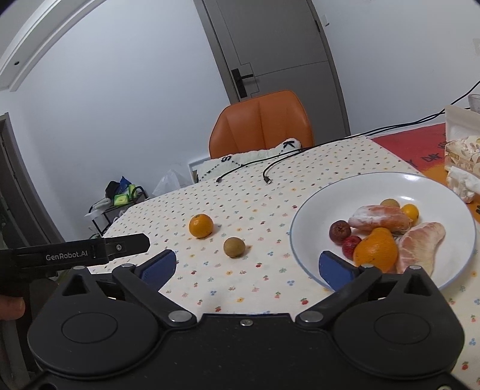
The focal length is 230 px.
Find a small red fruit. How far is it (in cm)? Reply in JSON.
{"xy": [350, 243], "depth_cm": 20.5}
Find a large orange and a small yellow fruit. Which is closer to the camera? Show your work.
Large orange: pixel (200, 226), depth ≈ 34.3 cm
Small yellow fruit: pixel (234, 247), depth ≈ 28.1 cm
Compare the depths: 28.1 < 34.3
Closer to the camera: small yellow fruit
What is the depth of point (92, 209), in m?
1.82
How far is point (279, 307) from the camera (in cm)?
19.8
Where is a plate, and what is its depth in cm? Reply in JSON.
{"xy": [337, 201], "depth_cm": 27.9}
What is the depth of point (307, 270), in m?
0.18
